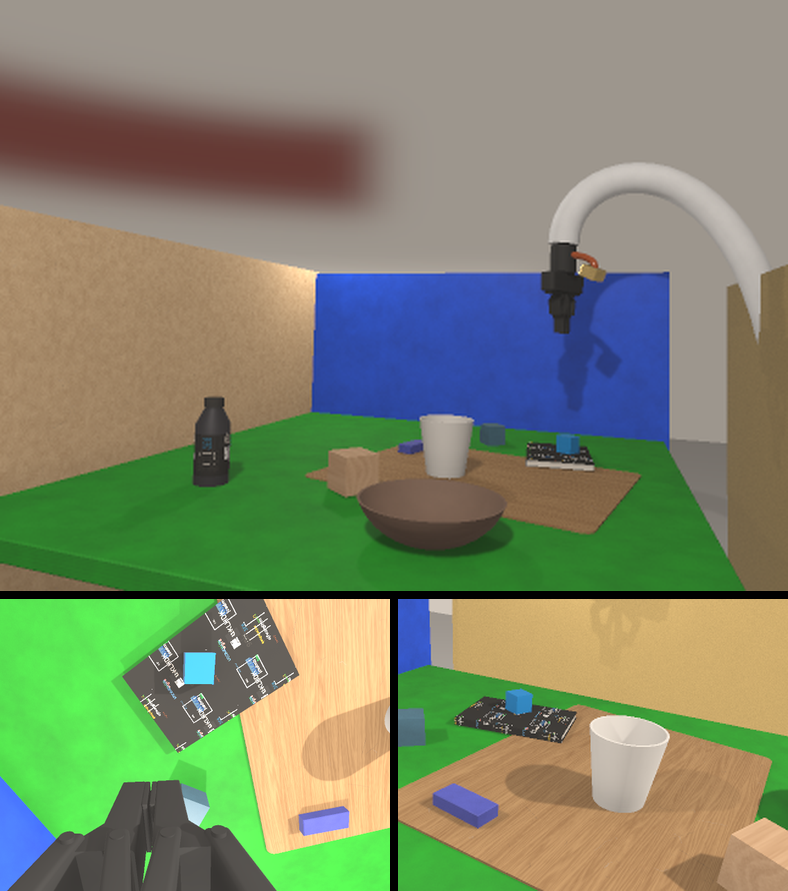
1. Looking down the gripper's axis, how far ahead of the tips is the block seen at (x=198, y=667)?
7.7 inches
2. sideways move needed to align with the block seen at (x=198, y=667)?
1.6 inches to the right
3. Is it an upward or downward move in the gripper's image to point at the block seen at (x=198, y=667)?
up
